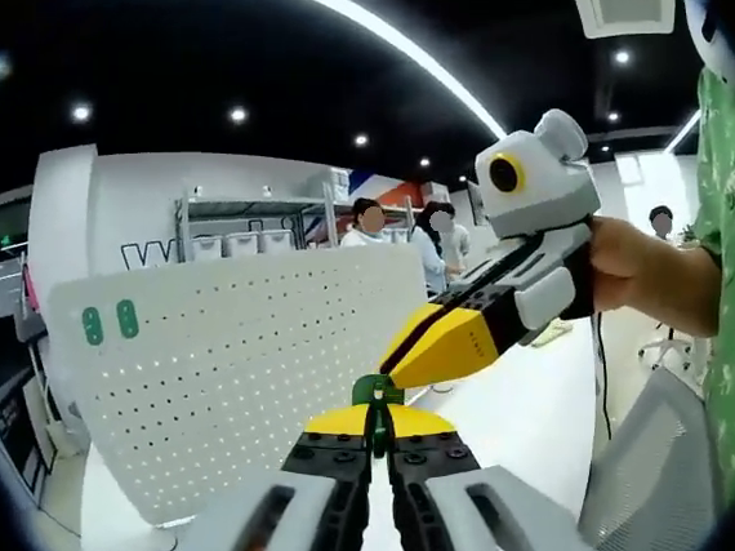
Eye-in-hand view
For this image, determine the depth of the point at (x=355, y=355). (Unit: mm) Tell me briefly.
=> Seen from the camera, the point at (x=355, y=355) lies at a depth of 477 mm.
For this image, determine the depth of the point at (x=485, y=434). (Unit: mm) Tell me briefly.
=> Seen from the camera, the point at (x=485, y=434) lies at a depth of 407 mm.
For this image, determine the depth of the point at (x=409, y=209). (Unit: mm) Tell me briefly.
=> Seen from the camera, the point at (x=409, y=209) lies at a depth of 3817 mm.
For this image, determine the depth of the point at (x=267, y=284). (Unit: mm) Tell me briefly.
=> Seen from the camera, the point at (x=267, y=284) lies at a depth of 370 mm.
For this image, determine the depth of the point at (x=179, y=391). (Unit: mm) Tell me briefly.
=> Seen from the camera, the point at (x=179, y=391) lies at a depth of 262 mm.
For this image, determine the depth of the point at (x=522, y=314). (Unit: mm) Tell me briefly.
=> Seen from the camera, the point at (x=522, y=314) lies at a depth of 108 mm.
